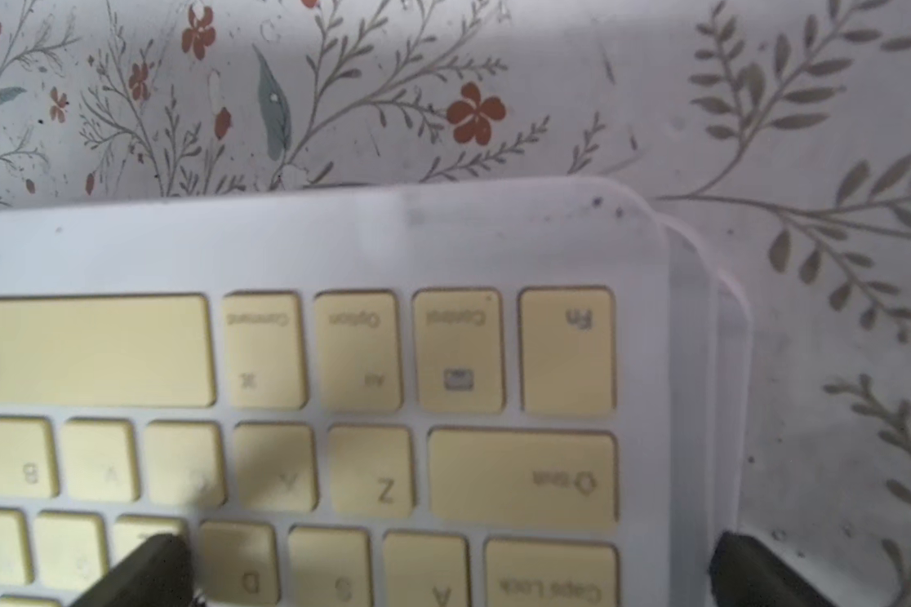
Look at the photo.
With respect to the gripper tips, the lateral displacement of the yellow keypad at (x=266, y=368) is 1.2 in left.
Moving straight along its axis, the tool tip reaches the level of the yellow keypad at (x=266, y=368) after 0.4 in.
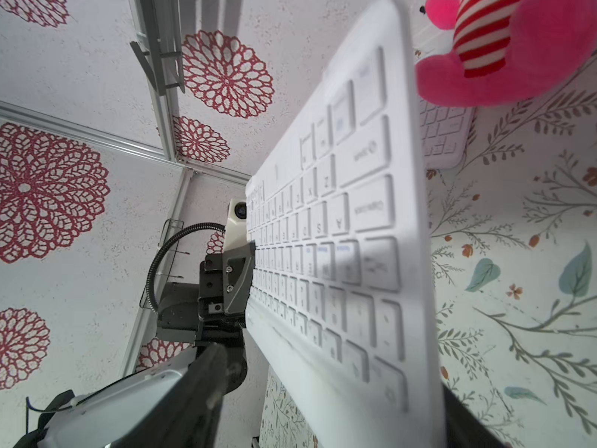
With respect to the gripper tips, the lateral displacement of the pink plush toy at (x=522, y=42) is 5.3 in right.
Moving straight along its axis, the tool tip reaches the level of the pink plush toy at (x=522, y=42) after 5.0 in.
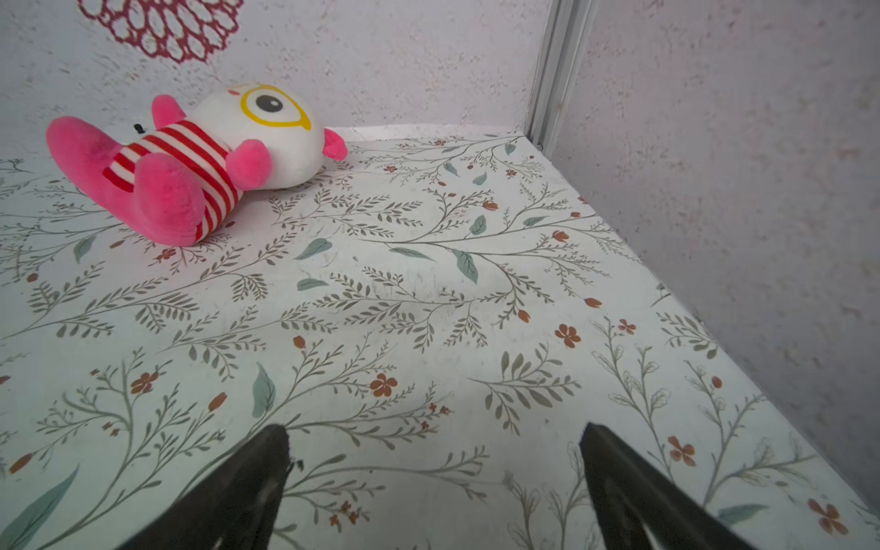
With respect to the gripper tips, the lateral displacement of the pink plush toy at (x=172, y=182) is 7.4 in left.
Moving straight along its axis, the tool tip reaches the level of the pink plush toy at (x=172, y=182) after 6.1 in.
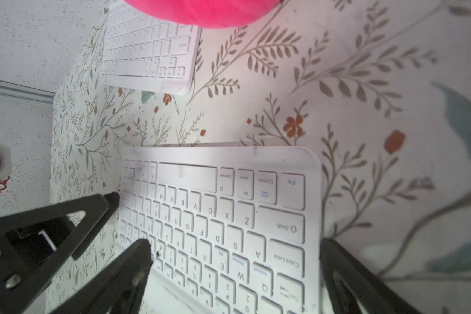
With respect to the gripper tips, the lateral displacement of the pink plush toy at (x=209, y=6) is 0.7 in left.
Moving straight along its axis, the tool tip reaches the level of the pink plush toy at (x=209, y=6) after 2.7 in.
